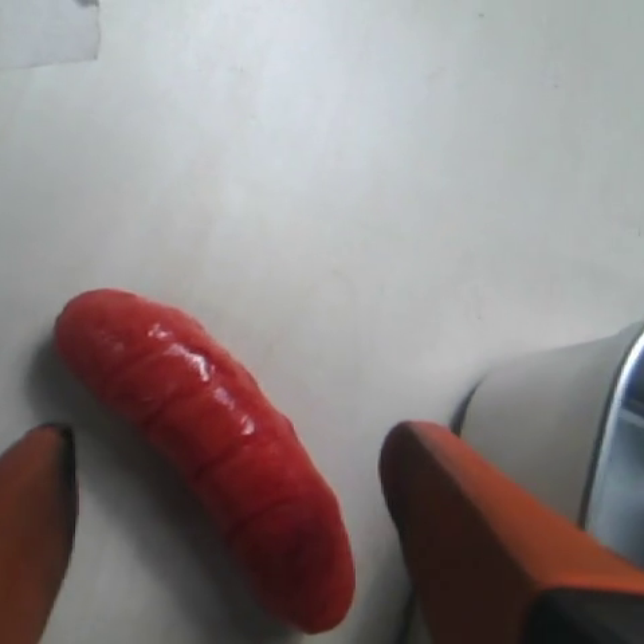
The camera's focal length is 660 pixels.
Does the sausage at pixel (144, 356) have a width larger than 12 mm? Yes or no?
Yes.
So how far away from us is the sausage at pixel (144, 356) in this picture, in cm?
14.2 cm.
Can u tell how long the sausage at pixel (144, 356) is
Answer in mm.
90 mm.
